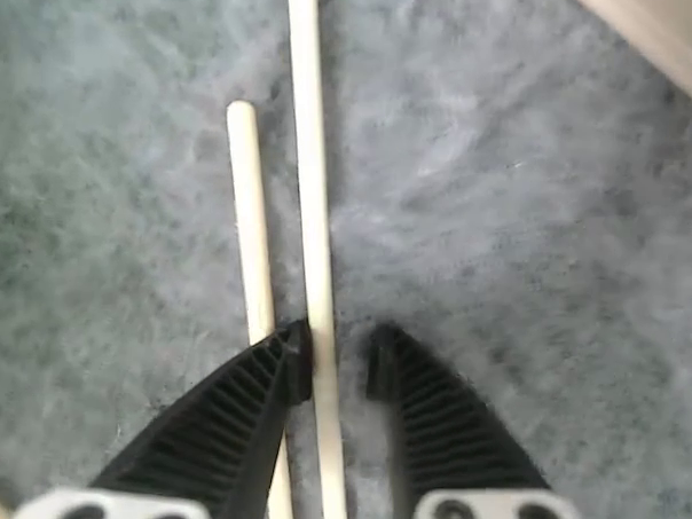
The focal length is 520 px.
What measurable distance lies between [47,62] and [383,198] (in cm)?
7.7

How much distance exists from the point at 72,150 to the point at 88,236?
0.019m

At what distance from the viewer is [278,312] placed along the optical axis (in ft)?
0.398

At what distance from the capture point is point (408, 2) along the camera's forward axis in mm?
107

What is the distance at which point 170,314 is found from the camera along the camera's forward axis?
0.121 metres

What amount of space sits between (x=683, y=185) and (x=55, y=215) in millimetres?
140

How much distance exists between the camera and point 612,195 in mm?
115

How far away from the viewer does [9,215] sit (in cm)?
11.6

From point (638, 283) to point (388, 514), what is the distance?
3.27 inches

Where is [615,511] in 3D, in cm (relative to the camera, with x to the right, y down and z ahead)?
(6.9, 6.4, 13.2)

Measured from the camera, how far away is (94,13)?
0.352ft

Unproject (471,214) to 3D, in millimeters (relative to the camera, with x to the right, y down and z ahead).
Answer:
(28, -10, 116)

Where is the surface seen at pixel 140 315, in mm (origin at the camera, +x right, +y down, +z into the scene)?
(-48, 13, 121)

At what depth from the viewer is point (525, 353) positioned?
4.86 inches

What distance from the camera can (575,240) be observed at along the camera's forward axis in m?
0.118

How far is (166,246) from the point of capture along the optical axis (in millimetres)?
118

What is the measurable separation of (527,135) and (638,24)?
30 millimetres

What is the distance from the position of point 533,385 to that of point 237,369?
0.231 feet
